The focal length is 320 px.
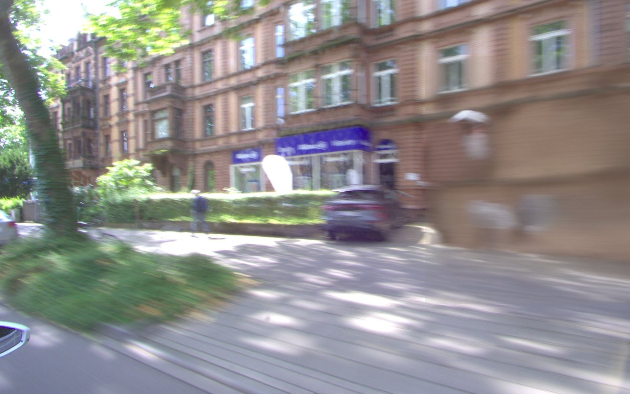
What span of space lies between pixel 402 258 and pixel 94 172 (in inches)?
1272

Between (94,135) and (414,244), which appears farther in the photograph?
(94,135)

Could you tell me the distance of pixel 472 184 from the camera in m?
14.6

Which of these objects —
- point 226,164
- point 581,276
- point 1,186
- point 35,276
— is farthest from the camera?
point 1,186

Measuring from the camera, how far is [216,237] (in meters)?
11.8

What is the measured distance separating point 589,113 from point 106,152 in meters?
34.7

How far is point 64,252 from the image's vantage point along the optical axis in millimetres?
6603

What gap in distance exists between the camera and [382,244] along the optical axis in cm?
937

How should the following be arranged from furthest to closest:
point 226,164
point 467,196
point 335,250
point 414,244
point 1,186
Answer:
point 1,186
point 226,164
point 467,196
point 414,244
point 335,250

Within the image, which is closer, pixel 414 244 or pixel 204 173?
pixel 414 244

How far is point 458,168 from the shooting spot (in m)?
14.8

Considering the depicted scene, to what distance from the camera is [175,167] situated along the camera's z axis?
81.0 ft

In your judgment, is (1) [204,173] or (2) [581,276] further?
(1) [204,173]

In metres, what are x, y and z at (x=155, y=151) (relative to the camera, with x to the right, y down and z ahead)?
(-11.48, -3.57, 23.12)

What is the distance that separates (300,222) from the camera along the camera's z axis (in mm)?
11196

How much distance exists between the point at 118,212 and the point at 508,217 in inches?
757

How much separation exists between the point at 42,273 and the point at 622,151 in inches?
650

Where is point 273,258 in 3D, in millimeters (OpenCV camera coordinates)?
(-1000, 1268, 7688)

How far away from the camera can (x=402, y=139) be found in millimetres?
15304

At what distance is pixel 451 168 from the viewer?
49.3 ft

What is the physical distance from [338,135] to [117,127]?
23.2m

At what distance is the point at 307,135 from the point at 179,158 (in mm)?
11507

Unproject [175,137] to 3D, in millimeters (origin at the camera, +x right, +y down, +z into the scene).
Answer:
(-9883, -4413, 22672)
